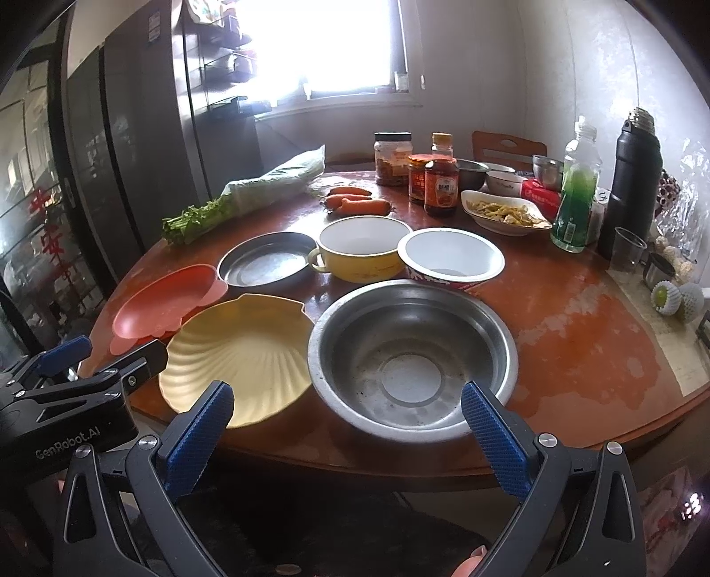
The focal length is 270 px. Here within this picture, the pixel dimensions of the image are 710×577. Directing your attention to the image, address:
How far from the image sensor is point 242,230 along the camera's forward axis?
0.48 meters

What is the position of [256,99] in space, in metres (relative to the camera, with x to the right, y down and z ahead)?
(-0.439, -0.957, 0.966)

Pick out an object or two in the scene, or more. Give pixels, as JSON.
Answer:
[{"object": "table", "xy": [599, 355]}]

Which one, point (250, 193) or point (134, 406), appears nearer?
point (134, 406)

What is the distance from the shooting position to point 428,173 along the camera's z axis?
0.43 meters

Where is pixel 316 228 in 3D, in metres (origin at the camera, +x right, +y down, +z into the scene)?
(-0.059, -0.129, 0.456)

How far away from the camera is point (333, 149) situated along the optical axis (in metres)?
1.34

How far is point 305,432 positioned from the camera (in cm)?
17.9

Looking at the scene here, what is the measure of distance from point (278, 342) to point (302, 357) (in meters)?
0.03

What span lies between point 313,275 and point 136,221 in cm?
123.7

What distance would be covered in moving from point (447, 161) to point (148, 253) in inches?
24.57

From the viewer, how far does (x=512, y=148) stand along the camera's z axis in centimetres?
101.9

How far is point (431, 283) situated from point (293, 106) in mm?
1495

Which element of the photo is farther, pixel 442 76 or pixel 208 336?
pixel 442 76

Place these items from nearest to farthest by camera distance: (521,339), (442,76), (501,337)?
(501,337)
(521,339)
(442,76)

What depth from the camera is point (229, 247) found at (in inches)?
16.96

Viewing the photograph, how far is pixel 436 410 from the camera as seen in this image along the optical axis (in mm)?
183

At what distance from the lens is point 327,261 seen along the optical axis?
29.6cm
